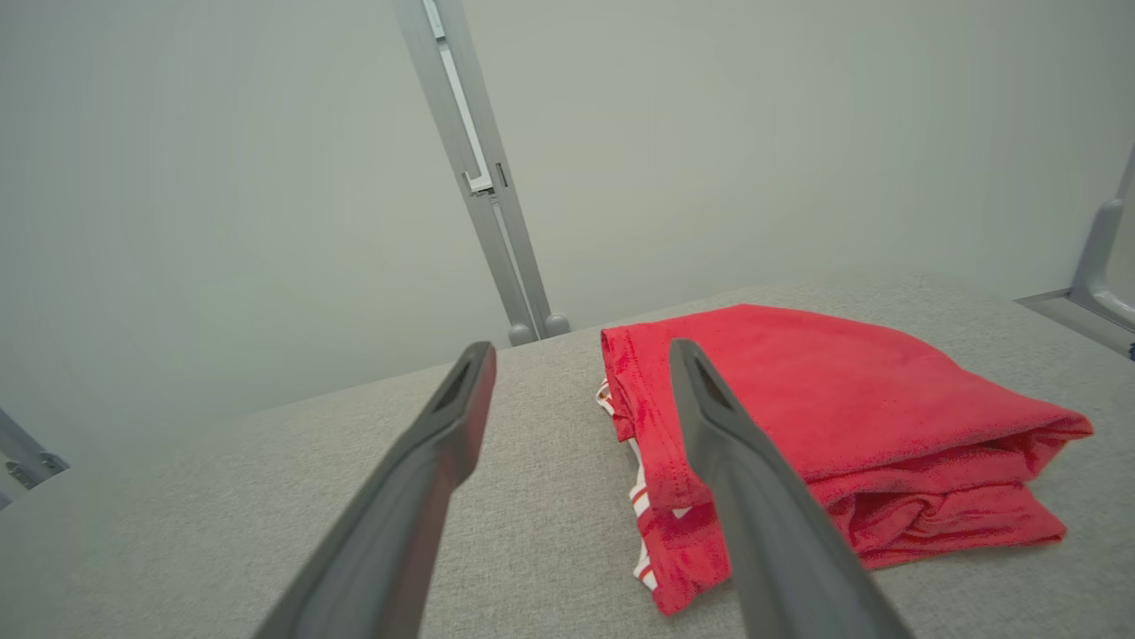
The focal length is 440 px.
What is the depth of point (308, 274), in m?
0.681
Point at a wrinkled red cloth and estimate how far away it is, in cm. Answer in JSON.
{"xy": [916, 445], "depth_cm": 18.3}
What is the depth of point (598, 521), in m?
0.253
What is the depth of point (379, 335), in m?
0.741
